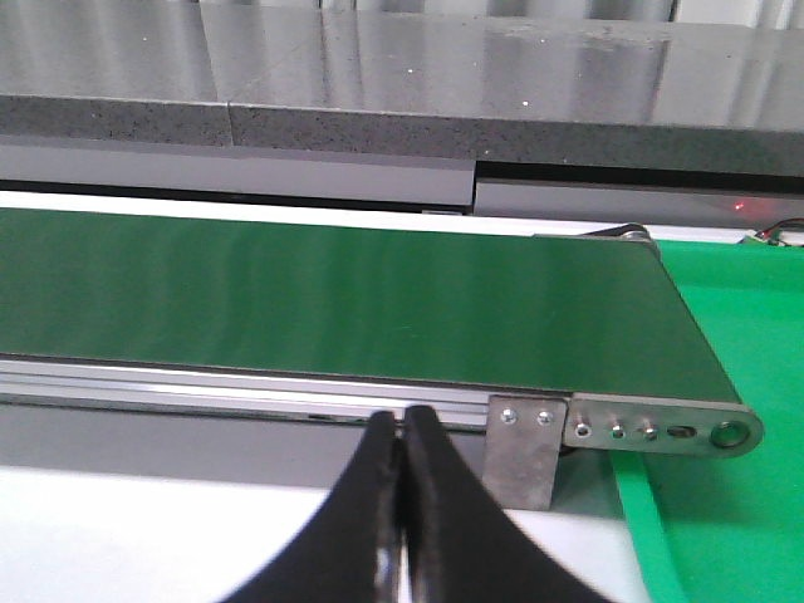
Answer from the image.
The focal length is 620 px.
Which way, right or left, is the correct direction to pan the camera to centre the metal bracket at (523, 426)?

right

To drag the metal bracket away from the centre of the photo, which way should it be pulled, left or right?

right

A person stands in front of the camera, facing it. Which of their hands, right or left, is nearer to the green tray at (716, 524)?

left

